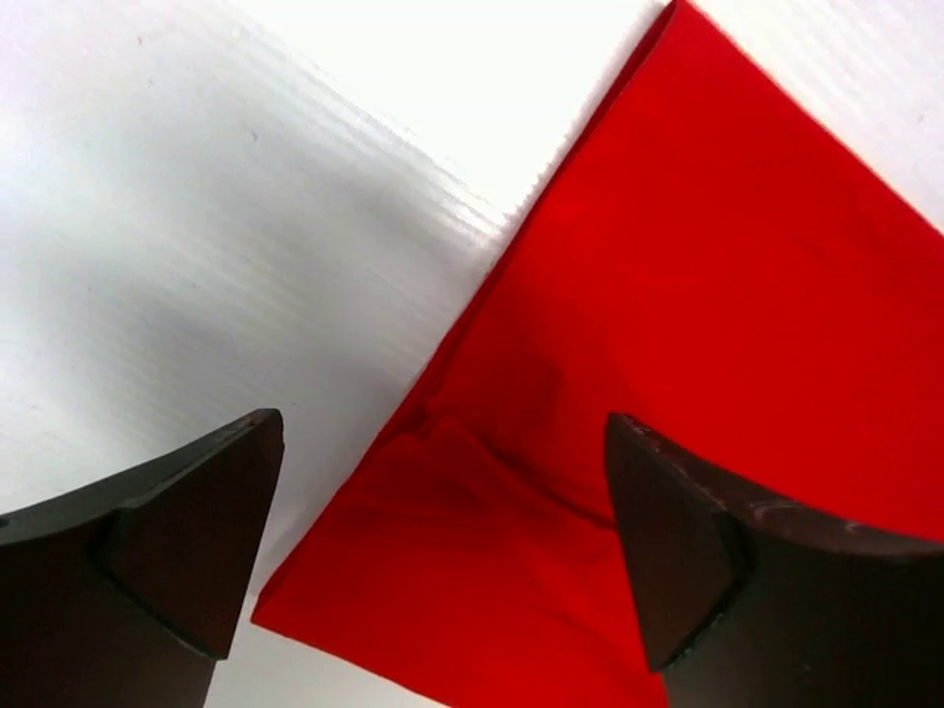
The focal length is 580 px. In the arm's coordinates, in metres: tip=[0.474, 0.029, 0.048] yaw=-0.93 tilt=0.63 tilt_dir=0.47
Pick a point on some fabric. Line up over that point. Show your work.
Fabric: pixel (713, 279)
Spot straight below the gripper: (431, 384)
Error right in the picture ≈ 0.088 m
Error up in the picture ≈ 0.032 m
Picture right, in the arm's axes = (cos(yaw), sin(yaw)) = (cos(-0.93), sin(-0.93)) = (0.598, -0.802)
Picture up, in the arm's axes = (-sin(yaw), cos(yaw)) = (0.802, 0.598)
Move = error right × picture right + error up × picture up = 0.088 × (0.598, -0.802) + 0.032 × (0.802, 0.598) = (0.078, -0.051) m
Target = tip + move = (0.474, 0.029) + (0.078, -0.051) = (0.552, -0.022) m
Length of the move = √(0.078² + (-0.051)²) = 0.093 m
Lined up to begin with (within 0.02 m)? 0.093 ≥ 0.02, so no
